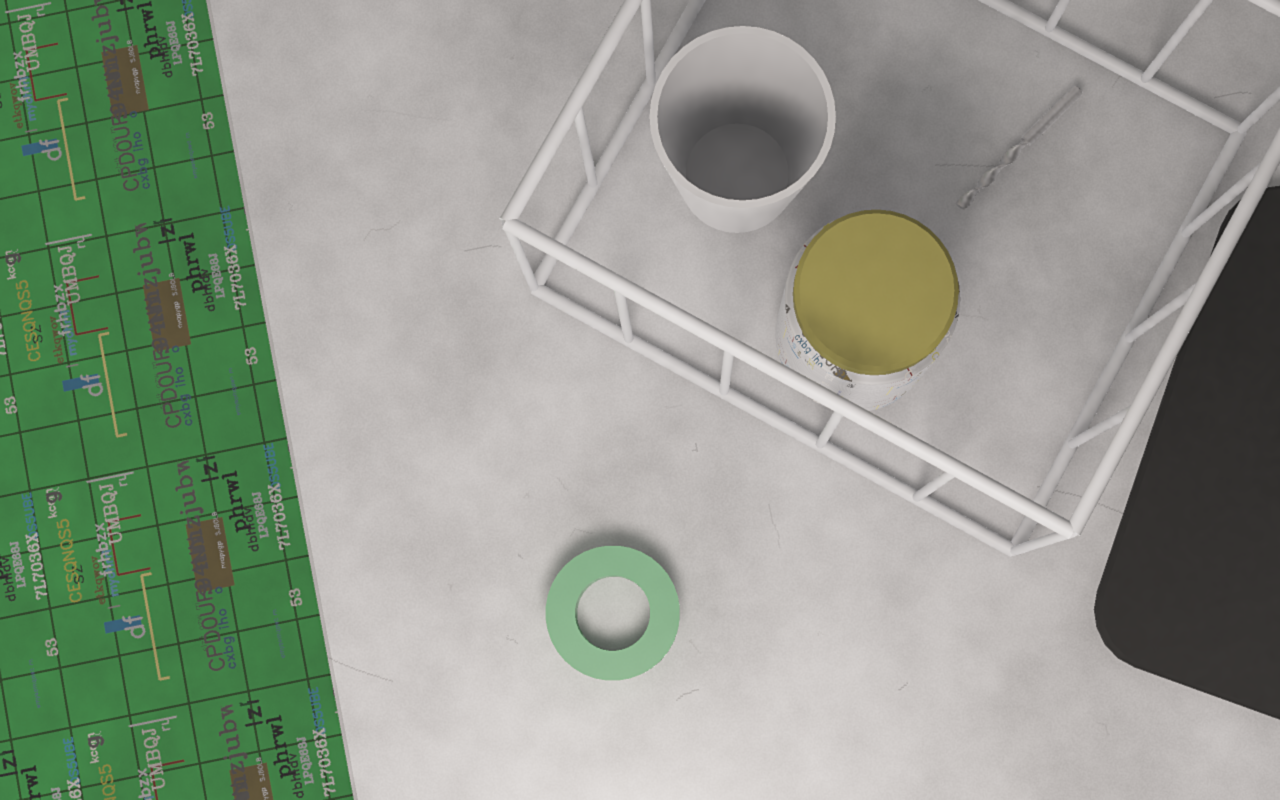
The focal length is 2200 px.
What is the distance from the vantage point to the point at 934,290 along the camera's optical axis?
33.02 inches

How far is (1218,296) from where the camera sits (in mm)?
950

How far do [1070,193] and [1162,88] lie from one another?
61mm

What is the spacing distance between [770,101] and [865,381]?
0.146 meters

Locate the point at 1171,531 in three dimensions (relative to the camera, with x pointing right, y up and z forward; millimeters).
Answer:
(227, -56, 939)

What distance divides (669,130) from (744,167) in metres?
0.072

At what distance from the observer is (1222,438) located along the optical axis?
943mm

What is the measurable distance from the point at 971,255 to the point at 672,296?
0.132m

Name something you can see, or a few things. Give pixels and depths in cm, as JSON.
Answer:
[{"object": "jar", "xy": [868, 306], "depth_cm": 83.8}, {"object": "cup", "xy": [741, 124], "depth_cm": 97.0}]

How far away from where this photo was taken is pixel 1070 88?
3.177ft

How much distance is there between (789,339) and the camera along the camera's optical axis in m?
0.880

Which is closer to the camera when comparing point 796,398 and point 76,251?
point 796,398

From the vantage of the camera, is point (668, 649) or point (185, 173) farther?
point (185, 173)

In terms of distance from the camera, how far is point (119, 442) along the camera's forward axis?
1898 mm

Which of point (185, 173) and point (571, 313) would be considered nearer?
point (571, 313)

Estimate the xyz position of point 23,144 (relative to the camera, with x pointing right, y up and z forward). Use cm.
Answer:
(-54.1, 22.4, 193.0)

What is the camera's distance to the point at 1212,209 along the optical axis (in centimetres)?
90.1

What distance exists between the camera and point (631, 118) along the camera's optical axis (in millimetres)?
968
